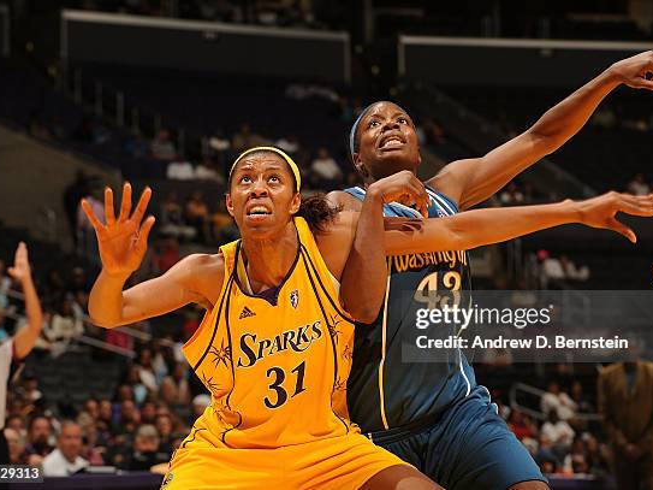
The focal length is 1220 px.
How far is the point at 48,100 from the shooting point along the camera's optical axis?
22241mm

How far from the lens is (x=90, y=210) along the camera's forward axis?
4.49m

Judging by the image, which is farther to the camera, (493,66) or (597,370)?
(493,66)

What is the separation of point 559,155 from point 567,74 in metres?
4.61

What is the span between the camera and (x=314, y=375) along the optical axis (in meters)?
4.51

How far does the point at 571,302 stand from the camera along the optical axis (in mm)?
7984

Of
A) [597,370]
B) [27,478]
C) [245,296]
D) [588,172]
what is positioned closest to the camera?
[245,296]

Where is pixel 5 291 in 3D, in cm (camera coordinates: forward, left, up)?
(1497, 394, -58)

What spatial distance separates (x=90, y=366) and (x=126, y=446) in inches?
162

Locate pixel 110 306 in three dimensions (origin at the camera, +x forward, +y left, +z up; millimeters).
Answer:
(4506, 799, -226)

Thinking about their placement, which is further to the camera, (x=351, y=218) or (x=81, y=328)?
(x=81, y=328)

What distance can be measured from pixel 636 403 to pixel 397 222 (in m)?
5.63

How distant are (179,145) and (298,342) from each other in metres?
18.0

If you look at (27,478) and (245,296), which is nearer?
(245,296)

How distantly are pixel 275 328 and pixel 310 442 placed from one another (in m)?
0.44

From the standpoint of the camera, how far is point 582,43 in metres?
26.0

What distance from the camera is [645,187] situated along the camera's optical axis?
2190cm

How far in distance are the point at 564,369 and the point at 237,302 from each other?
34.6ft

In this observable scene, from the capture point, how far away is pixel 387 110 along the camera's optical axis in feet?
17.4

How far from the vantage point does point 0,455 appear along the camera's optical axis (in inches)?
321

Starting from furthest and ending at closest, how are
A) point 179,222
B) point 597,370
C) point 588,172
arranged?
point 588,172 > point 179,222 > point 597,370

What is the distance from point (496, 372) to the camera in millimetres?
14478

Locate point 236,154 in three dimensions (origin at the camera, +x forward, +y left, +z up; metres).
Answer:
(21.90, 1.62, 1.62)
